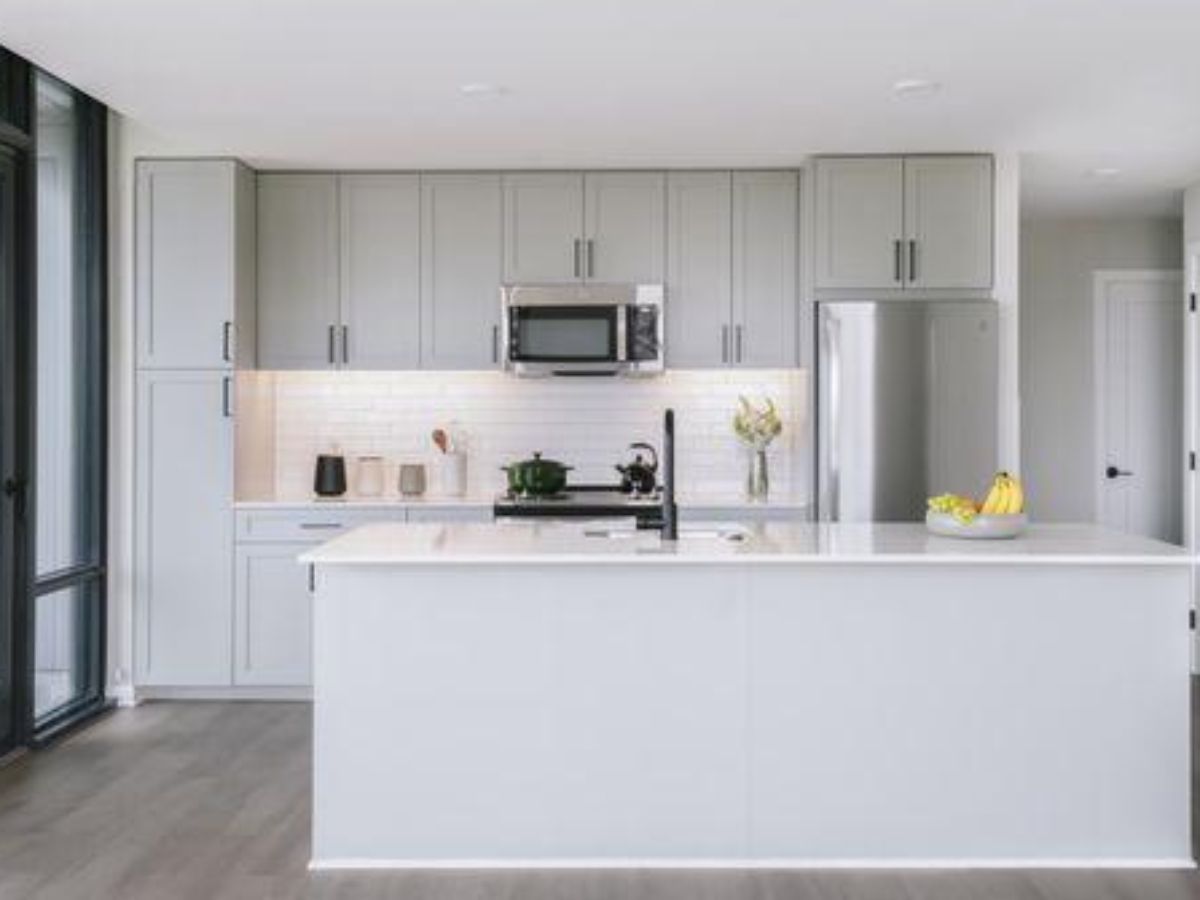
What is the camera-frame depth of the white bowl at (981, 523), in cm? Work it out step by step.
Edge pixels: (925, 524), (1025, 527)
Real size across the view: about 30.8 cm
Size in the image = sqrt((1025 - 925)^2 + (527 - 524)^2) = 100 px
Focal length: about 1260 px
Depth = focal length * real size / size in the image = 1260 * 30.8 / 100 = 388.1 cm
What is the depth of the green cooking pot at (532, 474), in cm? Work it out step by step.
Edge pixels: (502, 470), (570, 470)
Real size across the view: about 31.4 cm
Size in the image = 570 - 502 = 68 px
Depth = focal length * real size / size in the image = 1260 * 31.4 / 68 = 581.8 cm
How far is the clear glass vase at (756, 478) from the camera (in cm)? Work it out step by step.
Edge pixels: (758, 449), (758, 501)
Real size across the view: about 24.8 cm
Size in the image = 501 - 449 = 52 px
Depth = focal length * real size / size in the image = 1260 * 24.8 / 52 = 600.9 cm
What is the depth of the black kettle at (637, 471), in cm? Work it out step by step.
Edge pixels: (638, 441), (638, 495)
Real size across the view: about 25.0 cm
Size in the image = 495 - 441 = 54 px
Depth = focal length * real size / size in the image = 1260 * 25.0 / 54 = 583.3 cm
